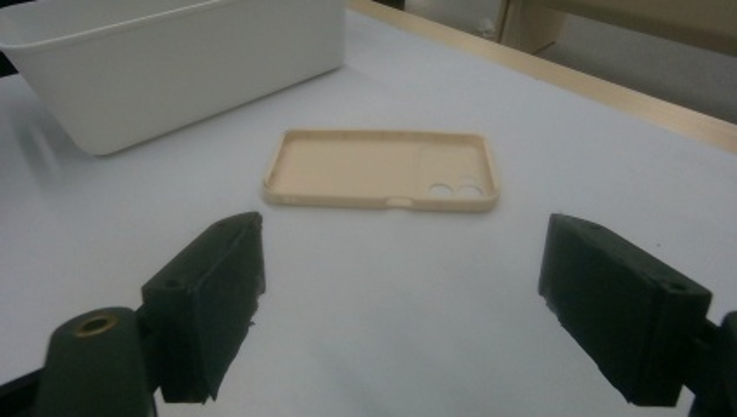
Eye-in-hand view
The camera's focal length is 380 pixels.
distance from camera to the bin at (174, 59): 29.4 cm
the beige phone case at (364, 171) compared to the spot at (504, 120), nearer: the beige phone case at (364, 171)
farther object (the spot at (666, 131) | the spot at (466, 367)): the spot at (666, 131)
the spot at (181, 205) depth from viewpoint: 26.8 cm
